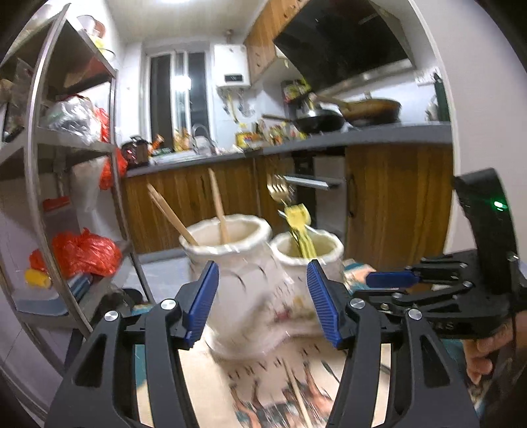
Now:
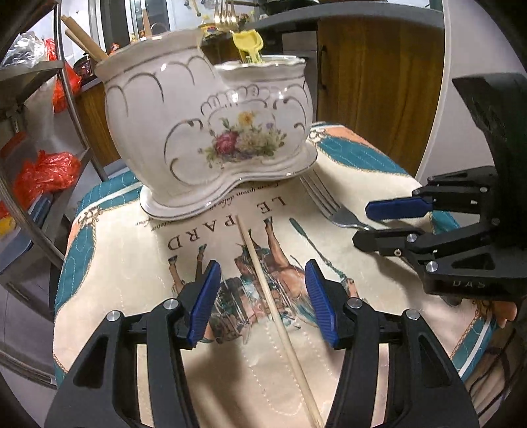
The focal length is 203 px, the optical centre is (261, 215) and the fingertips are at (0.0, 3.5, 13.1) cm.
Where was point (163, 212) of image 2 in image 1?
[228, 355]
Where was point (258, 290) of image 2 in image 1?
[297, 410]
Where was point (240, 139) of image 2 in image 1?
[292, 314]
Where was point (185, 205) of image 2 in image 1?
[246, 351]
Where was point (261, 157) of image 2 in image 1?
[305, 320]
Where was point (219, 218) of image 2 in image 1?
[270, 359]
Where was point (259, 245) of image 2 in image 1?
[299, 380]
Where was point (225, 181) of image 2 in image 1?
[277, 336]
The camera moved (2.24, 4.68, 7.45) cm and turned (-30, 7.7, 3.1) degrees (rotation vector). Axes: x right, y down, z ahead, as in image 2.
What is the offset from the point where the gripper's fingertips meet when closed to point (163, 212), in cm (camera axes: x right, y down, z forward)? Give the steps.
Same point in image 1: (228, 355)
Lens distortion: too large to triangulate
Estimated depth ≈ 15.5 cm
Right of the camera ≈ -8.1 cm
Down from the camera ≈ -0.3 cm
From the fingertips = (right, down, depth) - fingertips = (-8.1, -0.3, 15.5) - (0.0, 3.5, 13.1) = (-8.1, -3.8, 2.4) cm
Between the fingers? no
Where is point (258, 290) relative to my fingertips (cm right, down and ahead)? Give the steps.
Same point in image 1: (297, 410)
Lens distortion: too large to triangulate
Estimated depth ≈ 12.6 cm
Right of the camera ≈ -0.2 cm
Down from the camera ≈ 4.9 cm
From the fingertips = (right, down, depth) - fingertips = (-0.2, 4.9, 12.6) - (0.0, 3.5, 13.1) = (-0.2, 1.4, -0.5) cm
Between the fingers? maybe
